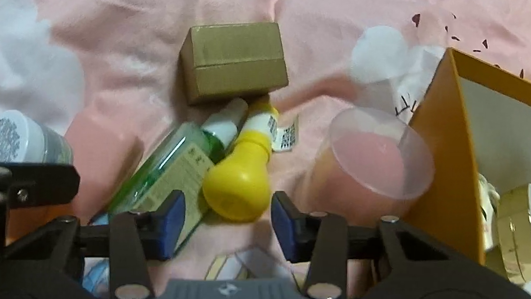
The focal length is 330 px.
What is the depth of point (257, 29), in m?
0.199
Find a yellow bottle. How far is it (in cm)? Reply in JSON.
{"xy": [235, 188], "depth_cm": 17.1}
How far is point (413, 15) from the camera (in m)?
0.246
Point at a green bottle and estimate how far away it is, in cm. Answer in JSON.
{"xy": [218, 130], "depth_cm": 20.9}
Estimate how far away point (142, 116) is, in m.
0.216
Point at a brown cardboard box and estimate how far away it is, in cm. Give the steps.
Pixel: (238, 59)
Edge pixels: (228, 24), (237, 96)
Apparent size = √((237 - 228)² + (96 - 24)²) = 73 px
Actual size ≈ 4.5 cm
Distance = focal length × actual size / apparent size = 330 × 4.5 / 73 = 20.3 cm
